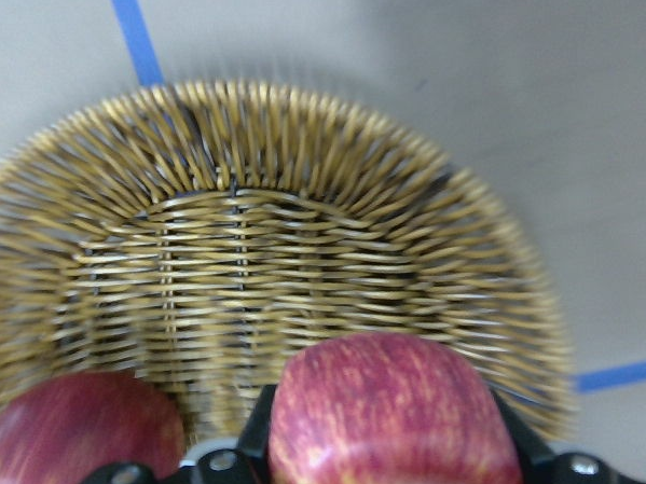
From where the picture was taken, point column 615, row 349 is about 9.7 inches away.
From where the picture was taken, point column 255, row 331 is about 9.0 inches away.
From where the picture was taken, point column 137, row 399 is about 7.9 inches away.
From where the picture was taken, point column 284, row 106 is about 7.7 inches away.
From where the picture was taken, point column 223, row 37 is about 9.0 inches away.
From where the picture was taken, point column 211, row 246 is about 8.6 inches away.
